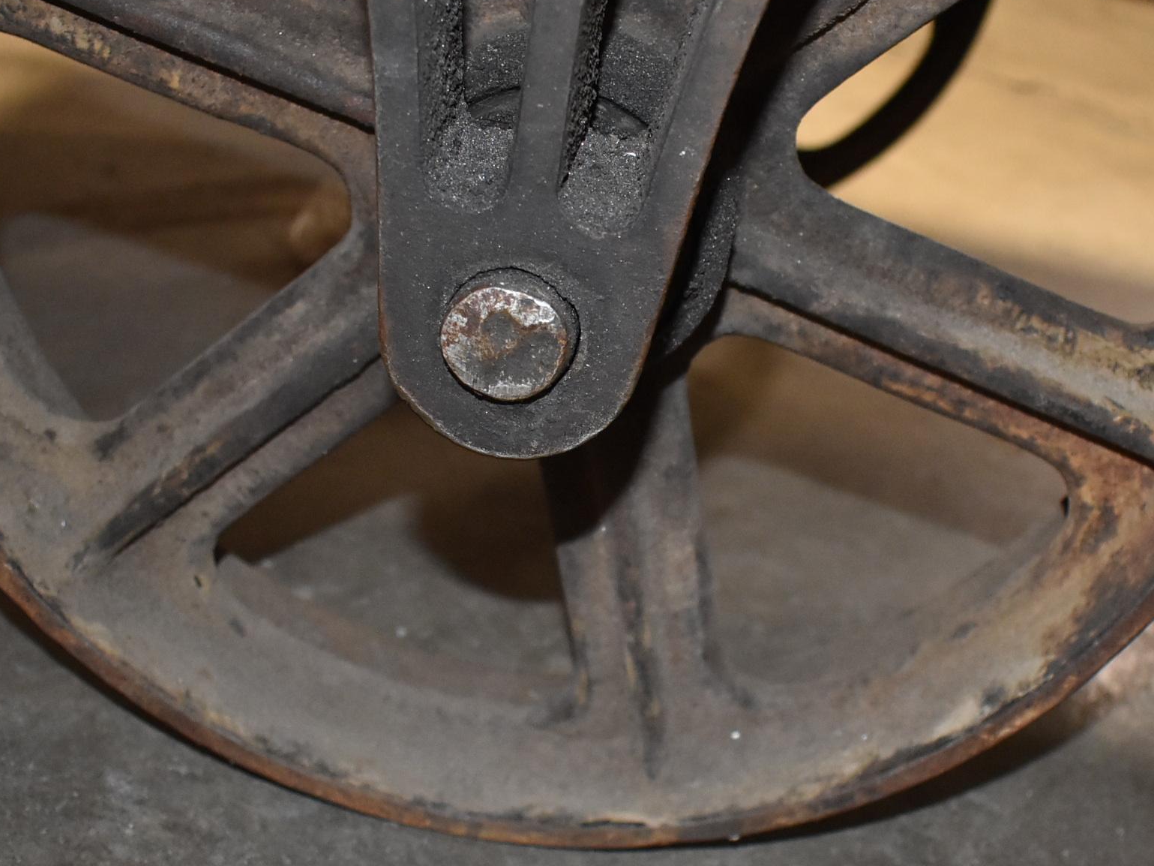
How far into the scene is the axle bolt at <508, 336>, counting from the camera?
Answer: I'd say 17.6 inches.
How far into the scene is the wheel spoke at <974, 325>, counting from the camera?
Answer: I'd say 20.3 inches.
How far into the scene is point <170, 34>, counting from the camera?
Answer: I'd say 19.5 inches.
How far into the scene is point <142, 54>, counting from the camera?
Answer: I'd say 19.9 inches.
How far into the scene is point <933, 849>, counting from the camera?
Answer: I'd say 23.2 inches.
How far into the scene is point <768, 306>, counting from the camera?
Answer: I'd say 20.8 inches.
